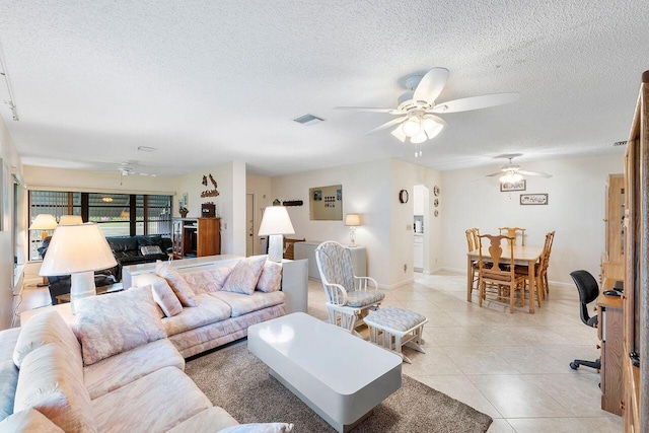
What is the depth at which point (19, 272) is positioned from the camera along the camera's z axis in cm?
473

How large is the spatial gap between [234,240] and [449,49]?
459 centimetres

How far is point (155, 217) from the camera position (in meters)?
7.82

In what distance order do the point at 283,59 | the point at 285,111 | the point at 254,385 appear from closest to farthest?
the point at 283,59, the point at 254,385, the point at 285,111

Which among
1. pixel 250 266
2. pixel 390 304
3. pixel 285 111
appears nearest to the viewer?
pixel 285 111

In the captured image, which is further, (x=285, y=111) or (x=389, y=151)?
(x=389, y=151)

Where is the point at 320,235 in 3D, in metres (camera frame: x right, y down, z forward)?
(-0.08, 0.45, 6.55)

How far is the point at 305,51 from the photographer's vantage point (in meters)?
1.75

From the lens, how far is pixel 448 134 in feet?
11.8

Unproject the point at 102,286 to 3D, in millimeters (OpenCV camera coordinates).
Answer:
(-3072, 970, 3910)

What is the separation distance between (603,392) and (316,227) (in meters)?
5.20

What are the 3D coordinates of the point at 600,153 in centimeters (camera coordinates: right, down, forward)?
(468, -107, 478)

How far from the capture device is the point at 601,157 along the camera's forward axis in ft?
16.3

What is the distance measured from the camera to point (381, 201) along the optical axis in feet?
17.2

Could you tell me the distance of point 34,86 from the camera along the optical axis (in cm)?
220

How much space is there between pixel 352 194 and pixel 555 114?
11.3 ft

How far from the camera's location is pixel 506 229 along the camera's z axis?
5.75 m

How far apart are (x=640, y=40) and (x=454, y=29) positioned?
113 cm

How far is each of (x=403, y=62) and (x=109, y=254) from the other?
2597 millimetres

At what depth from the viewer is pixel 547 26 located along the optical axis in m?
1.54

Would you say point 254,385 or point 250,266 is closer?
point 254,385

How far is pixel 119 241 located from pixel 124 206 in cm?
127

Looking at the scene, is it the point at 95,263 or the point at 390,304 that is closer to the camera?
the point at 95,263
